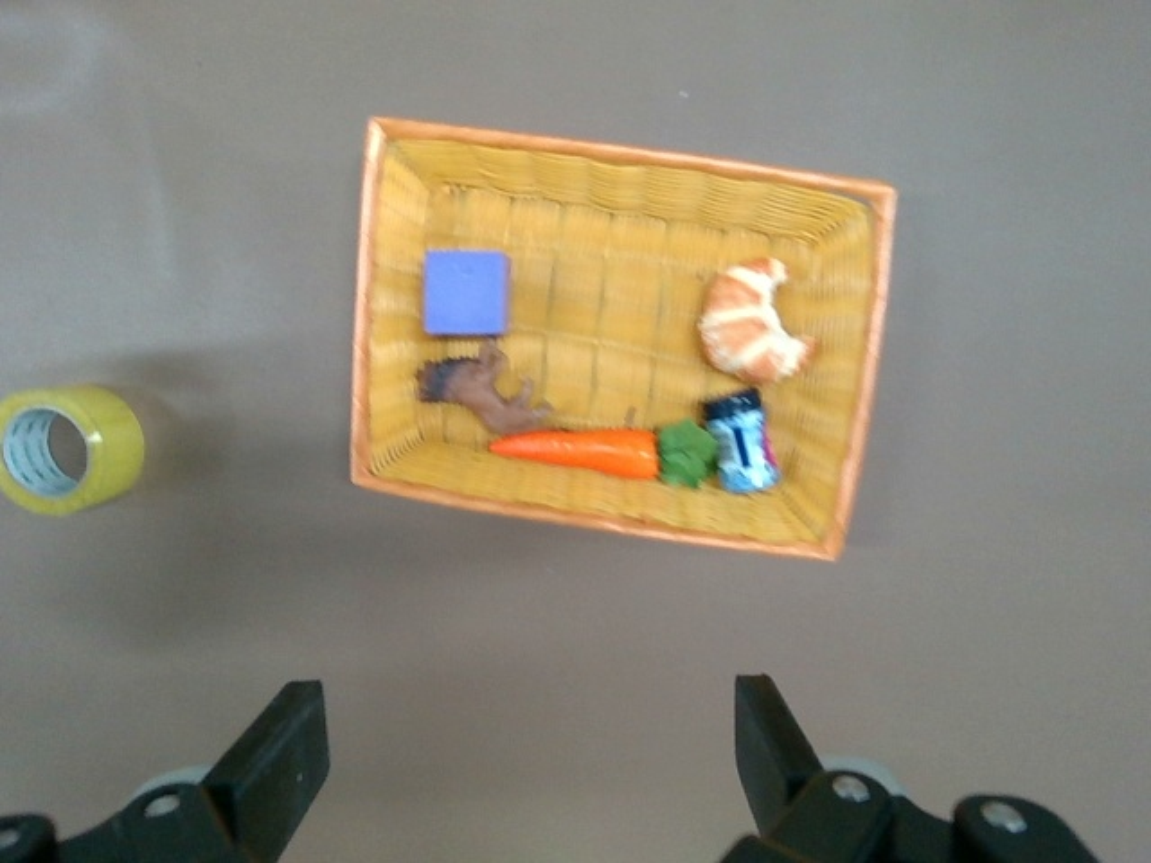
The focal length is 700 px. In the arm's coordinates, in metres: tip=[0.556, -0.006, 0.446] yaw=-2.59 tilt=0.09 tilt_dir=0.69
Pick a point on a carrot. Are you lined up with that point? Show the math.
Carrot: at (608, 450)
Where the gripper would land: (609, 441)
Offset right in the picture: about 0.000 m
Offset up in the picture: about -0.007 m
Picture right, in the arm's axes = (cos(yaw), sin(yaw)) = (cos(-2.59), sin(-2.59)) = (-0.852, -0.524)
Picture up, in the arm's axes = (-sin(yaw), cos(yaw)) = (0.524, -0.852)
Move = offset right * picture right + offset up * picture up = 0.000 * (-0.852, -0.524) + (-0.007) * (0.524, -0.852) = (-0.004, 0.006) m
Target = tip + move = (0.556, -0.006) + (-0.004, 0.006) = (0.552, 0.000) m
Distance to move = sqrt((-0.004)^2 + 0.006^2) = 0.007 m
Lined up (within 0.02 m)? 0.007 < 0.02, so yes
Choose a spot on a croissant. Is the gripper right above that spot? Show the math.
Croissant: at (749, 346)
Where the gripper would land: (609, 441)
Offset right in the picture: about 0.110 m
Offset up in the picture: about 0.077 m
Picture right, in the arm's axes = (cos(yaw), sin(yaw)) = (cos(-2.59), sin(-2.59)) = (-0.852, -0.524)
Picture up, in the arm's axes = (-sin(yaw), cos(yaw)) = (0.524, -0.852)
Move = offset right * picture right + offset up * picture up = 0.110 * (-0.852, -0.524) + 0.077 * (0.524, -0.852) = (-0.053, -0.123) m
Target = tip + move = (0.556, -0.006) + (-0.053, -0.123) = (0.503, -0.129) m
Distance to move = sqrt((-0.053)^2 + (-0.123)^2) = 0.134 m
Lined up (within 0.02 m)? 0.134 >= 0.02, so no
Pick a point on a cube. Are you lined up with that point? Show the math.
Cube: at (464, 283)
Where the gripper would land: (609, 441)
Offset right in the picture: about -0.106 m
Offset up in the picture: about 0.127 m
Picture right, in the arm's axes = (cos(yaw), sin(yaw)) = (cos(-2.59), sin(-2.59)) = (-0.852, -0.524)
Picture up, in the arm's axes = (-sin(yaw), cos(yaw)) = (0.524, -0.852)
Move = offset right * picture right + offset up * picture up = -0.106 * (-0.852, -0.524) + 0.127 * (0.524, -0.852) = (0.157, -0.053) m
Target = tip + move = (0.556, -0.006) + (0.157, -0.053) = (0.713, -0.059) m
Distance to move = sqrt(0.157^2 + (-0.053)^2) = 0.166 m
Lined up (within 0.02 m)? 0.166 >= 0.02, so no
